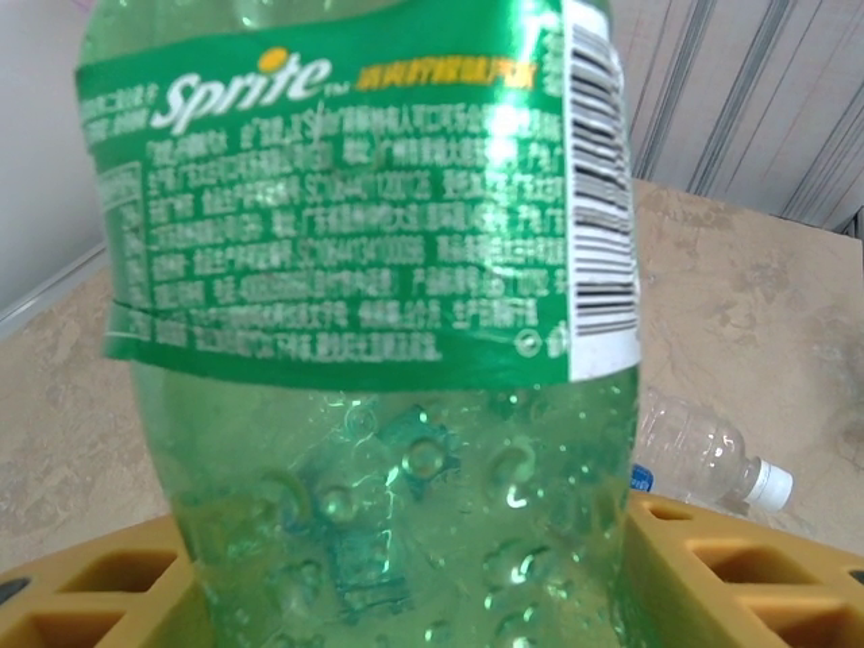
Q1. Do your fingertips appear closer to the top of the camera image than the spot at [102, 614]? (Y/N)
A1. Y

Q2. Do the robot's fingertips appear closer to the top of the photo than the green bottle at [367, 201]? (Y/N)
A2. N

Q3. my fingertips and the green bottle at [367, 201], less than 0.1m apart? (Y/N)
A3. Y

